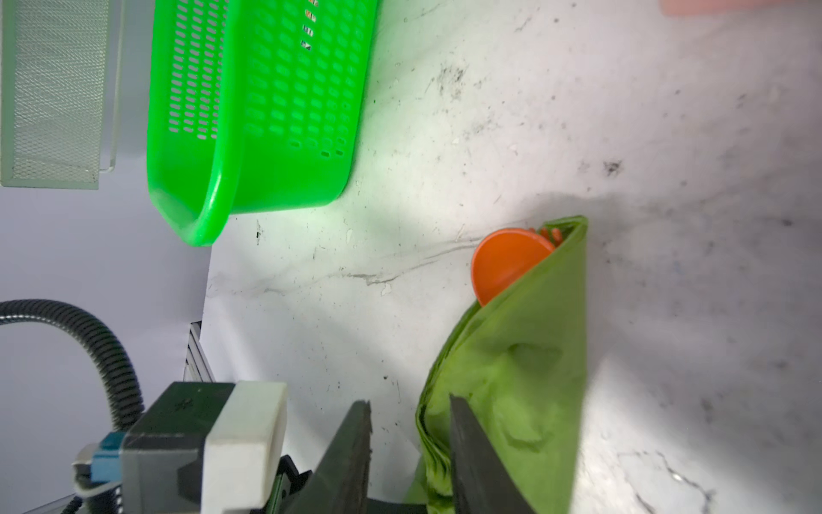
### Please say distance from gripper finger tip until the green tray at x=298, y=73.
17.2 cm

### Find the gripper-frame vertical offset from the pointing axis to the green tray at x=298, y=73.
9.7 cm up

